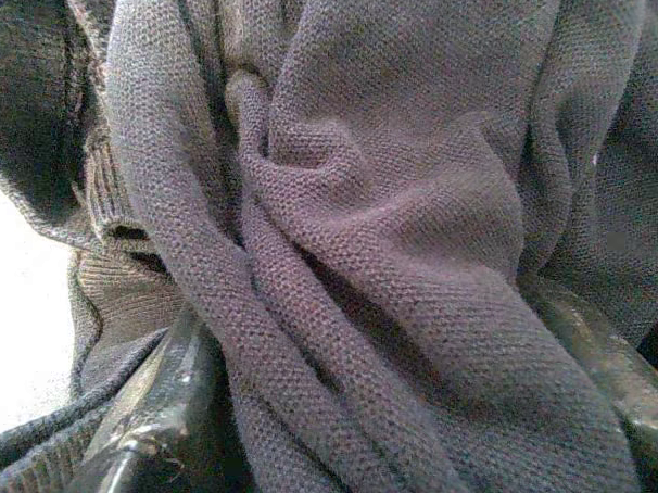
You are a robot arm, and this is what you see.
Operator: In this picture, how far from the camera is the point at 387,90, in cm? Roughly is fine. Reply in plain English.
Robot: The range from the camera to the point at 387,90 is 7 cm.
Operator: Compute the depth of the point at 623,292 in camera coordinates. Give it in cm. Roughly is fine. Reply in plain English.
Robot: From the viewpoint of this photo, the point at 623,292 is 9 cm away.
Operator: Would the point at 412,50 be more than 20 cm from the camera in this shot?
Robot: no
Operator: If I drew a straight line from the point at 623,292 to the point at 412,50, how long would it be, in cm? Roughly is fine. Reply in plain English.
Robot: The estimated distance from the point at 412,50 to the point at 623,292 is 7 cm.
